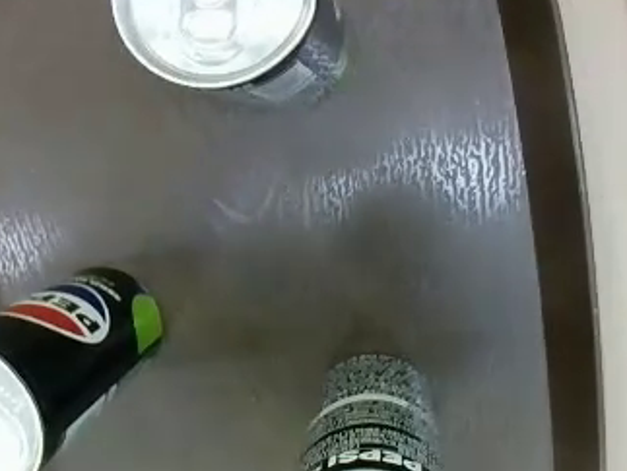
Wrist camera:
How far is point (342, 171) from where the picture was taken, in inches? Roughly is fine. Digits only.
11
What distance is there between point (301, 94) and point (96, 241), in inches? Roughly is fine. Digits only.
5
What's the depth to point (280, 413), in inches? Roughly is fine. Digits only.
12
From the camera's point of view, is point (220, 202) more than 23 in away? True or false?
false
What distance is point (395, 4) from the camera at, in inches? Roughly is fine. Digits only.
11
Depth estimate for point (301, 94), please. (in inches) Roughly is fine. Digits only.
10
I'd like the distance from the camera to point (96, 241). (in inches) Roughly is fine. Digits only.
12
